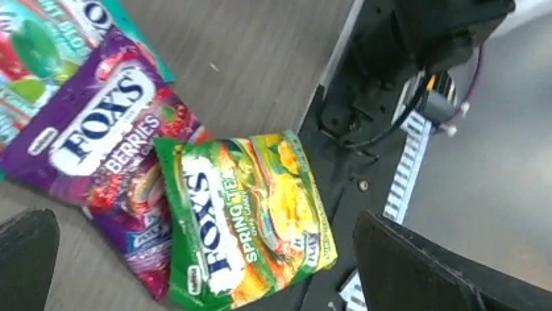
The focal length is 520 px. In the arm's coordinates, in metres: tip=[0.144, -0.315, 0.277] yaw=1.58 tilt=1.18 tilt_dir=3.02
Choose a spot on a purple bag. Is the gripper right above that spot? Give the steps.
Purple bag: at (84, 150)
Where the gripper would land: (106, 274)
Error right in the picture ≈ -0.023 m
Error up in the picture ≈ 0.081 m
Picture right, in the arm's axes = (cos(yaw), sin(yaw)) = (cos(1.58), sin(1.58)) = (-0.009, 1.000)
Picture up, in the arm's axes = (-sin(yaw), cos(yaw)) = (-1.000, -0.009)
Move = error right · picture right + error up · picture up = -0.023 · (-0.009, 1.000) + 0.081 · (-1.000, -0.009) = (-0.081, -0.024) m
Goal = tip + move = (0.144, -0.315) + (-0.081, -0.024) = (0.063, -0.339) m
Distance to move = √((-0.081)² + (-0.024)²) = 0.084 m
Lined up (within 0.02 m)? 0.084 ≥ 0.02, so no
